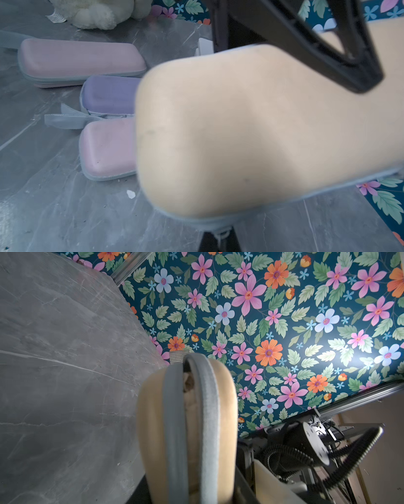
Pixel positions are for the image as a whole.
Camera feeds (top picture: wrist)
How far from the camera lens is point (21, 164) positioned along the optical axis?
22.5cm

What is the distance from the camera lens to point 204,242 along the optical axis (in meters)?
0.07

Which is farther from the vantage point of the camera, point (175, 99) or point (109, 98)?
point (109, 98)

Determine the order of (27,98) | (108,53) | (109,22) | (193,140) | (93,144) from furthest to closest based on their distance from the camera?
(109,22) > (108,53) > (27,98) > (93,144) > (193,140)

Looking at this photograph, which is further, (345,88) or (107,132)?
(107,132)

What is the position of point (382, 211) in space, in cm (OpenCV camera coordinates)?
(46.2, 20.5, 38.3)

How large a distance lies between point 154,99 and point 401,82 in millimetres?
126

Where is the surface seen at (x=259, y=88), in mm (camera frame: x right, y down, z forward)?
(29, -18, 81)

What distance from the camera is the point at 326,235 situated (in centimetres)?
30.6

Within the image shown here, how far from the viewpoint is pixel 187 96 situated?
3.08 inches

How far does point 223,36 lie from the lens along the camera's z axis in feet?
0.33

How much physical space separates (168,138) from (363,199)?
1.893ft

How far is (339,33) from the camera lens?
8.6 centimetres

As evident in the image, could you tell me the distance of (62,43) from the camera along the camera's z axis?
0.30 m

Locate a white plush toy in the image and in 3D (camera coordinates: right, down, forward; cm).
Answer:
[99,2], at (-21.5, -24.4, 36.4)

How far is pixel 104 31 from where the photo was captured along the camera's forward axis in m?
0.42

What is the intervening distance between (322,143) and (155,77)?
8.5 cm

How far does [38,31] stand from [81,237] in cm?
37.6
